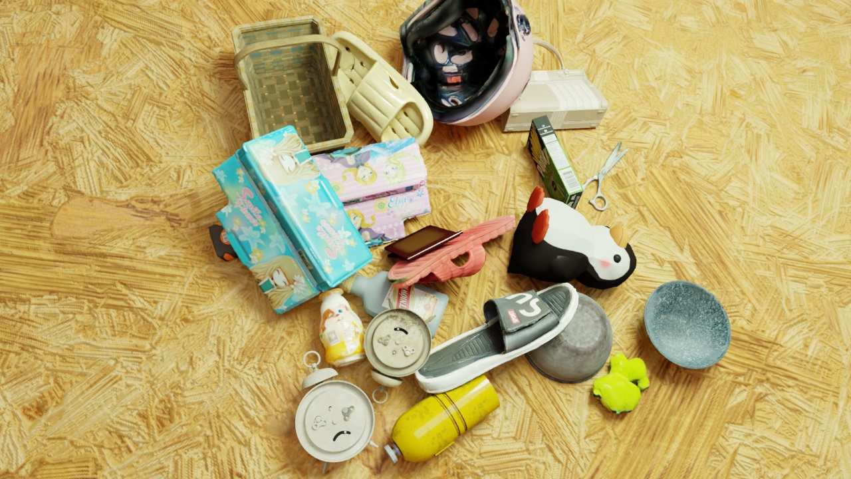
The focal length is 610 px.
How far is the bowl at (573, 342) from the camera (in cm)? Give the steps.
Opposite edges: (602, 307), (543, 375)
True span ≈ 13.4 cm
Apparent span = √((602 − 543)² + (375 − 307)²) = 90 px
Depth = focal length × true span / apparent span = 610 × 13.4 / 90 = 90.8 cm
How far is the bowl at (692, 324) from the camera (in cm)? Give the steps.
Opposite edges: (687, 281), (687, 368)
True span ≈ 13.4 cm
Apparent span = 368 − 281 = 87 px
Depth = focal length × true span / apparent span = 610 × 13.4 / 87 = 94.0 cm
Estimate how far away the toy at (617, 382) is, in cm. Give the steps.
Opposite edges: (641, 359), (605, 407)
True span ≈ 9.0 cm
Apparent span = √((641 − 605)² + (407 − 359)²) = 60 px
Depth = focal length × true span / apparent span = 610 × 9.0 / 60 = 91.5 cm
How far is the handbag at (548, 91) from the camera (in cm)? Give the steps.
Opposite edges: (510, 106), (608, 105)
True span ≈ 17.7 cm
Apparent span = √((608 − 510)² + (106 − 105)²) = 98 px
Depth = focal length × true span / apparent span = 610 × 17.7 / 98 = 110.2 cm
